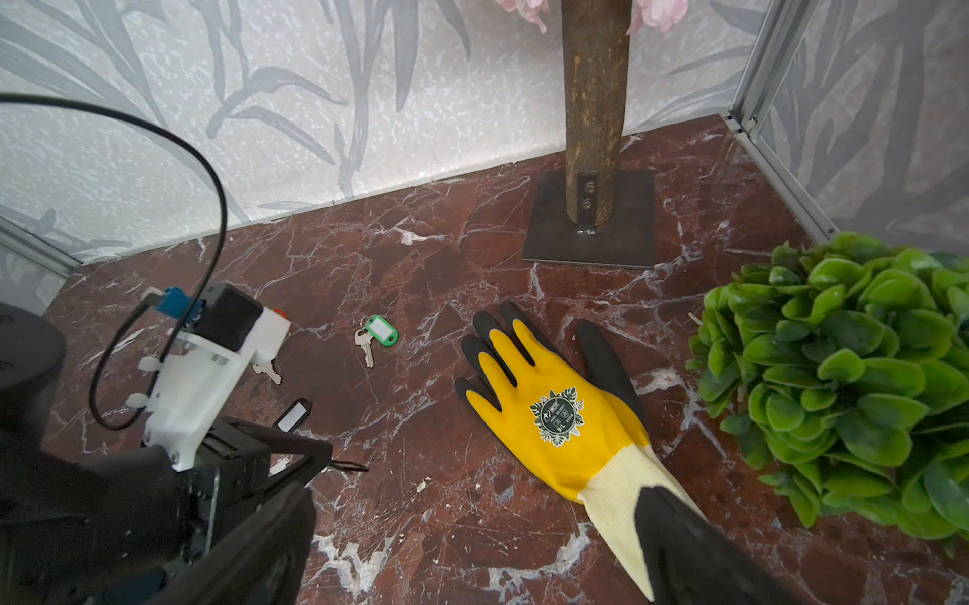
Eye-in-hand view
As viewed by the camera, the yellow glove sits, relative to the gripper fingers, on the right.
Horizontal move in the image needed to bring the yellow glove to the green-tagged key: left.
